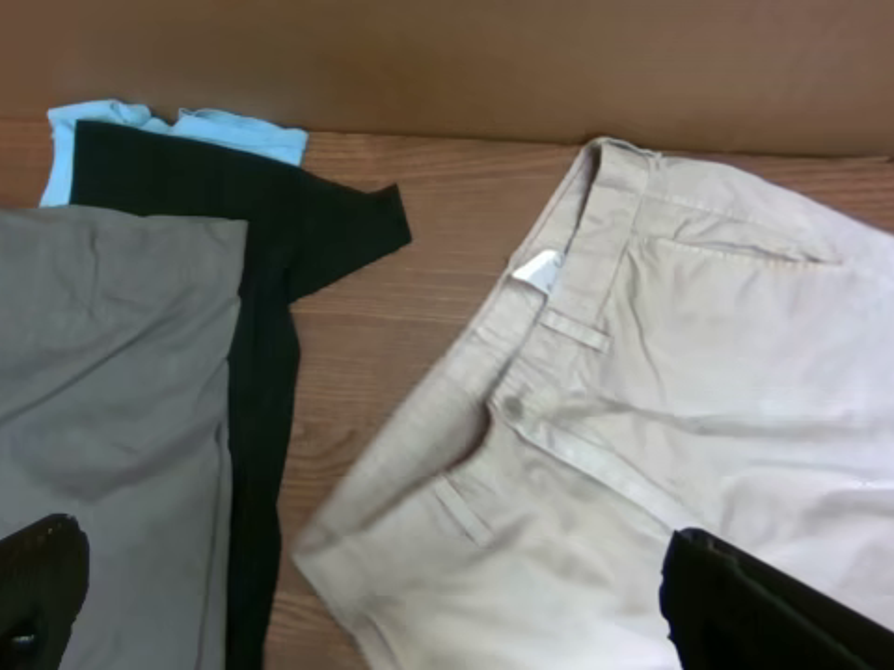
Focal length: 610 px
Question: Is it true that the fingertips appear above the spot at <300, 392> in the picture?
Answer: no

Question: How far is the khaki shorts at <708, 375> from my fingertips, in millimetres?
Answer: 438

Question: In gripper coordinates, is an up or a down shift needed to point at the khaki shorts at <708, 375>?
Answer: down

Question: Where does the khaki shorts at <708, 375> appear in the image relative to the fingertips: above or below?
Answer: above

